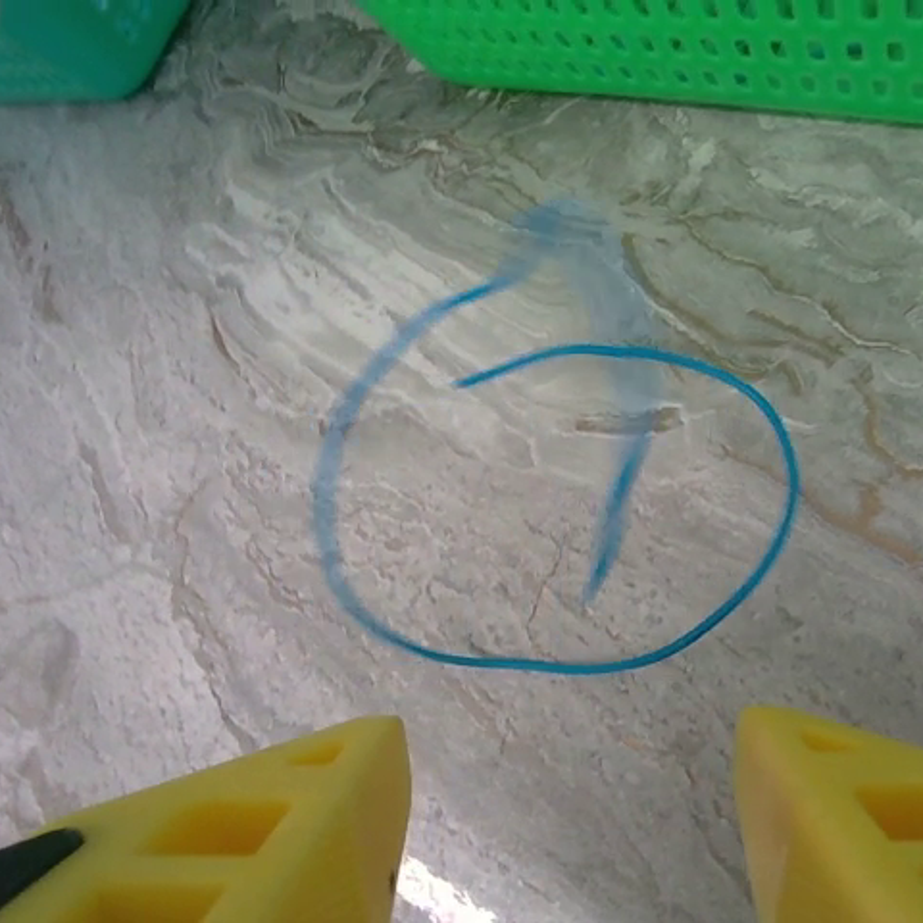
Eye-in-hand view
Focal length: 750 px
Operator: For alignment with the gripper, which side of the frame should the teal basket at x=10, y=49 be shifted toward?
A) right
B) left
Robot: A)
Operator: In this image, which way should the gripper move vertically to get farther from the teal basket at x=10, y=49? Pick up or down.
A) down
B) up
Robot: A)
